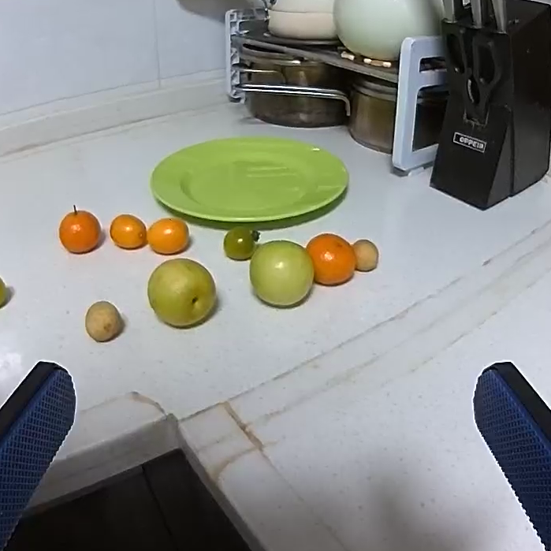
The move from the knife block located at (493, 120) to the green apple located at (282, 273) in camera left/right, up/down and forward/back is 0.22m left, 0.14m down and 0.12m back.
To be in the horizontal centre of the wrist-camera image, the teapot would need to be nudged to the left.
Which way the yellow-green pear moves to reach the teapot, left or right in the image: right.
In this photo, the way the green plate located at (249, 181) must go, left or right, to reach the knife block located at (493, 120) is right.
Along the image's vertical axis, the yellow-green pear is displaced from the green plate located at (249, 181) in this direction: down.
the on-screen vertical direction for getting the knife block located at (493, 120) to the teapot is up
